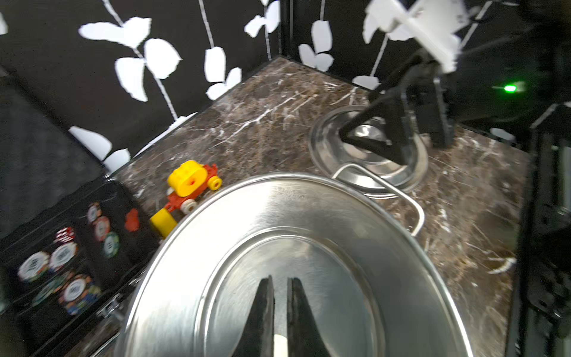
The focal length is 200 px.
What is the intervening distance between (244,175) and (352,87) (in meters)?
0.416

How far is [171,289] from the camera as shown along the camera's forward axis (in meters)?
0.191

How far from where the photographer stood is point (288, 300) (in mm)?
79

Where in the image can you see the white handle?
[279, 344]

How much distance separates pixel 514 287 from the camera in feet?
0.995

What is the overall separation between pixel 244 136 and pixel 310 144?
0.549 ft

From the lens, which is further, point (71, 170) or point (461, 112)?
point (71, 170)

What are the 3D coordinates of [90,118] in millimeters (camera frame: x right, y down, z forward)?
(-381, -102, 399)

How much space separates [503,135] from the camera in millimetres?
514

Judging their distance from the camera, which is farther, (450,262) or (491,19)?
(491,19)

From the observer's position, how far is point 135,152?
502 millimetres

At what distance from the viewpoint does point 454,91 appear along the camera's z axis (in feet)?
0.554

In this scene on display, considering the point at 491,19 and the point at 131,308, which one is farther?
the point at 491,19

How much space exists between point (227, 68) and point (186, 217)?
52.9 cm

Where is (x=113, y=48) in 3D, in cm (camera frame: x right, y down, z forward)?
(-31.9, -22.2, 37.9)

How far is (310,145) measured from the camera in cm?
47.5

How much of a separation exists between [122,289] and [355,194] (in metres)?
0.349

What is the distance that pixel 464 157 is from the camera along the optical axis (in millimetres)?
440
